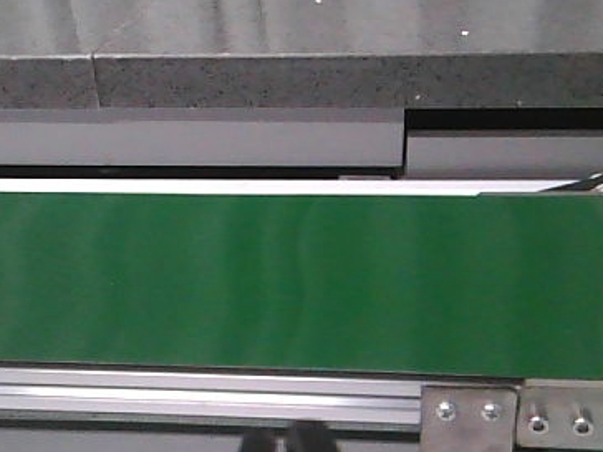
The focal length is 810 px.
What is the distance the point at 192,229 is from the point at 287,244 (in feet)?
0.157

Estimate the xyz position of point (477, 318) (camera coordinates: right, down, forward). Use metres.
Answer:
(0.066, 0.035, 0.301)

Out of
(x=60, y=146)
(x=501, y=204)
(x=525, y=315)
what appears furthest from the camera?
(x=60, y=146)

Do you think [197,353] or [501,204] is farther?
[501,204]

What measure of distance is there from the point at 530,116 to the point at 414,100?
8.1 cm

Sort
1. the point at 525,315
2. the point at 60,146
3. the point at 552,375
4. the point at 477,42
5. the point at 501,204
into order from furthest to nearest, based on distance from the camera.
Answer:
the point at 60,146
the point at 477,42
the point at 501,204
the point at 525,315
the point at 552,375

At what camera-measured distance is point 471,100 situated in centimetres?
52.3

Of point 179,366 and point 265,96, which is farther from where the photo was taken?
point 265,96

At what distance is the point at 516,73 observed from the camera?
51.2cm

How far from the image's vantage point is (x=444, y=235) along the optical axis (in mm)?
359

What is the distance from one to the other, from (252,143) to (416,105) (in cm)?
11.6

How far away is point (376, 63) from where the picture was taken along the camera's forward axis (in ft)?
1.706

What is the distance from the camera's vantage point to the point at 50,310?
32.0cm

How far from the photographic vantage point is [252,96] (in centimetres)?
54.0

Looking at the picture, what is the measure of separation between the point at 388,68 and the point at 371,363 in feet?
0.932

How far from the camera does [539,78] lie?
1.679 ft

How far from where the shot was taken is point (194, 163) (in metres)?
0.579

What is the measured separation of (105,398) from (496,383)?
5.42 inches

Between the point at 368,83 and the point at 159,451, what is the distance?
0.928 ft

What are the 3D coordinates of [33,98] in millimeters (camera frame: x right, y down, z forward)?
(-182, -87, 557)

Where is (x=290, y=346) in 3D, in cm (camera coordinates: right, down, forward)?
(-0.4, 4.4, 29.2)

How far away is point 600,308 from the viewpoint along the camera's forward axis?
303mm

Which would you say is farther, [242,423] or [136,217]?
[136,217]
